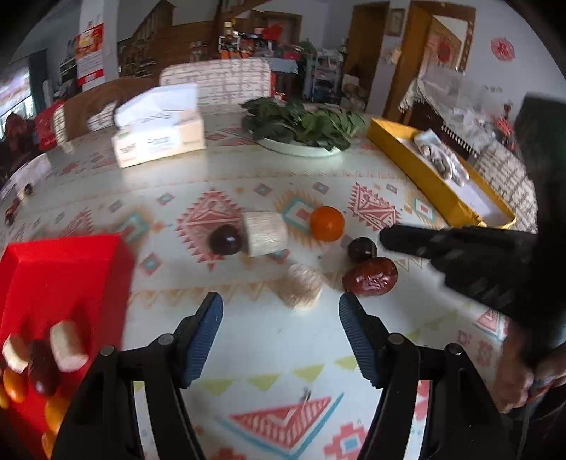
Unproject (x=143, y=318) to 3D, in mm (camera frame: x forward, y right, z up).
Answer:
(133, -105, -60)

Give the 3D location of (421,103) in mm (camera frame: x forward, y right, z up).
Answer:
(1150, 1050, 1020)

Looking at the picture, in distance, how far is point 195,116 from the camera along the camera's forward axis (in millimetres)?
259

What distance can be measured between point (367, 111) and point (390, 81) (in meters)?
0.658

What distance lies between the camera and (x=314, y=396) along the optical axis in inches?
4.46

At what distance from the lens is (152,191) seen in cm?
22.7

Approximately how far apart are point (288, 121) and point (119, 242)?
273 millimetres

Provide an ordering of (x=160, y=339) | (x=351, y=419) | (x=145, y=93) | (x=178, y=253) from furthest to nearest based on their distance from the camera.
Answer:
(x=145, y=93)
(x=178, y=253)
(x=351, y=419)
(x=160, y=339)

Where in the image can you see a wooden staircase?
[177, 38]

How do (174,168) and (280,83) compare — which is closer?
(174,168)

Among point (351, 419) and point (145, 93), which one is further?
point (145, 93)

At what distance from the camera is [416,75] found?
1.650 metres

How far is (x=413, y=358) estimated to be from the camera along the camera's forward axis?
2.29 inches

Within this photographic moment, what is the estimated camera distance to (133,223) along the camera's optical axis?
19.2 cm

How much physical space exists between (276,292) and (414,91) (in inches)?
73.55

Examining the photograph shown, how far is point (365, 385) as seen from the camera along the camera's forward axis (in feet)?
0.389

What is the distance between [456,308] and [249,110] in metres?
0.432

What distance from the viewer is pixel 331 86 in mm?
3014
